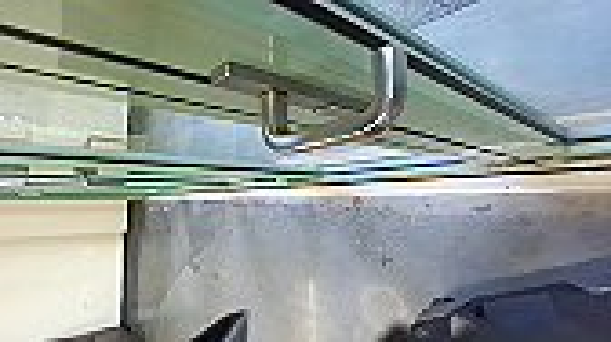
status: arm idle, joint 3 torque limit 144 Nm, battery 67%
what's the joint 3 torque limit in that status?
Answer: 144 Nm
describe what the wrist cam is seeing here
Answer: A close view of greenish glass panels with a bent metal handle attached, above a worn grey surface with dark shapes along the bottom edge.
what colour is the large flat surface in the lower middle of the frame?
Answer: Grey
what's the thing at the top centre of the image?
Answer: It's a shiny, bent metal bar that looks like a handle, fixed to a glass panel.
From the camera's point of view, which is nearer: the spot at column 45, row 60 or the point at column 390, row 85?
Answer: point at column 390, row 85
